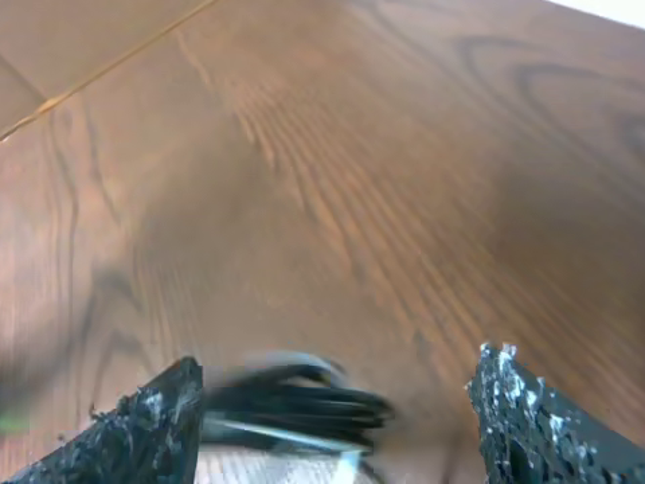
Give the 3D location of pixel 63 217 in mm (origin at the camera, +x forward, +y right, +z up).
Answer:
(565, -336, 32)

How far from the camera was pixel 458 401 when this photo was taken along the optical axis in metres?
0.27

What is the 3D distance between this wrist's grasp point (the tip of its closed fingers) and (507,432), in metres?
0.04

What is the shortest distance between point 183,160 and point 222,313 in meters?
0.24

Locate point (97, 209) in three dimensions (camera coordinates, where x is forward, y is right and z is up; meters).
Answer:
(0.547, -0.282, 0.041)

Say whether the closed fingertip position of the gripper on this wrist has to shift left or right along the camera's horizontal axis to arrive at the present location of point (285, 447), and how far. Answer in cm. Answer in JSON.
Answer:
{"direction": "left", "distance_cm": 2.6}

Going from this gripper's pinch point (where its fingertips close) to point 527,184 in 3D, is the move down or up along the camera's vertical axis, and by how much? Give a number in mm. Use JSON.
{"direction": "up", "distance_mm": 80}

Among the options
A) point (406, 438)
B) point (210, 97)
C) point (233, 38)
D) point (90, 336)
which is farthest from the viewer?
point (233, 38)

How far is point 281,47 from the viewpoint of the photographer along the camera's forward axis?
61.3cm

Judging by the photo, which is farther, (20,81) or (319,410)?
(20,81)

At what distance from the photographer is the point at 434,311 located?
0.31 metres

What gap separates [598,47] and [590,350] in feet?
0.98

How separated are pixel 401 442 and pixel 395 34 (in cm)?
46.4

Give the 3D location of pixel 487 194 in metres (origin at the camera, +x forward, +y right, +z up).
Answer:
(0.353, 0.134, 0.039)

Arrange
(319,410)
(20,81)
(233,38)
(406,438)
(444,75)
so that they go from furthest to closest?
(20,81)
(233,38)
(444,75)
(319,410)
(406,438)

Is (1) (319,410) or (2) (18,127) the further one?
(2) (18,127)

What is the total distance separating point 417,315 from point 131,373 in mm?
252

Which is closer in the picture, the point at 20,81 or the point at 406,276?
the point at 406,276

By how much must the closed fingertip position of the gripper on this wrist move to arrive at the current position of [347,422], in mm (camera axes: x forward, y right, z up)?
(193, 16, -85)

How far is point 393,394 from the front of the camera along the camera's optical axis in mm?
290

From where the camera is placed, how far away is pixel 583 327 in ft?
0.89

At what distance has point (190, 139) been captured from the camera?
561mm

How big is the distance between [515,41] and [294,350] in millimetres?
384

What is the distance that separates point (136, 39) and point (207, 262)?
58.3 centimetres

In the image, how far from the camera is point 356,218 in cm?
38.7

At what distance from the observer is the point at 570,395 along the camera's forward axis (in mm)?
253

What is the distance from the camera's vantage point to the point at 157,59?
0.74 metres
